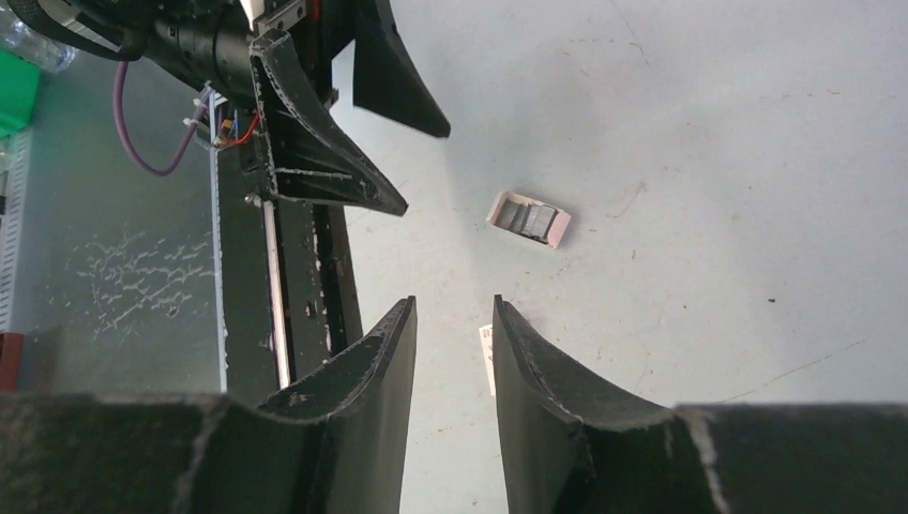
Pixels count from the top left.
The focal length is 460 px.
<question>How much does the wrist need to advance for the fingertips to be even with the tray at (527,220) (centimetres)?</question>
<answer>18.7 cm</answer>
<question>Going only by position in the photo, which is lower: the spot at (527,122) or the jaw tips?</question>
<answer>The jaw tips</answer>
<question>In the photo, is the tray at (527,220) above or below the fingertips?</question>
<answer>Above</answer>
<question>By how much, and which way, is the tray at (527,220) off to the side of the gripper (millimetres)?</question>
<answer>Right: 60 mm</answer>
